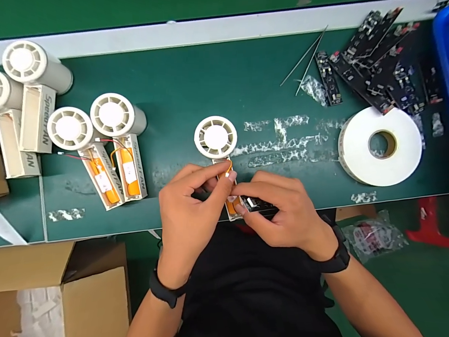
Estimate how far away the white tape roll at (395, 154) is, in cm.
32.4
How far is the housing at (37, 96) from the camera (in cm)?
30.1
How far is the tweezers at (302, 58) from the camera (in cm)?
33.0
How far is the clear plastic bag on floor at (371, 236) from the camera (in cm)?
108.3
